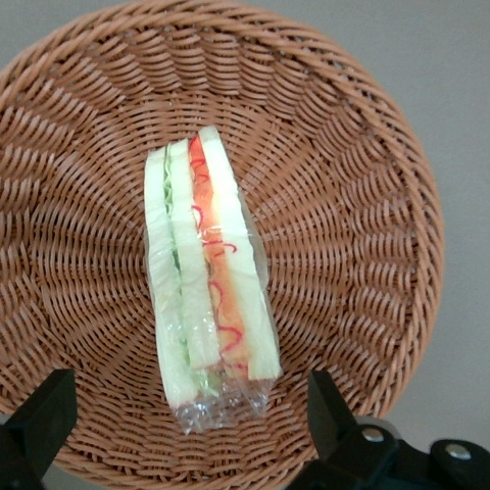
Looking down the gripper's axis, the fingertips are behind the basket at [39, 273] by 4 in.
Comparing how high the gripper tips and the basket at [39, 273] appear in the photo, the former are lower.
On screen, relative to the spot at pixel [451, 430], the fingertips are higher.
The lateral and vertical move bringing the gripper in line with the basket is 4 in to the left and 1 in up.
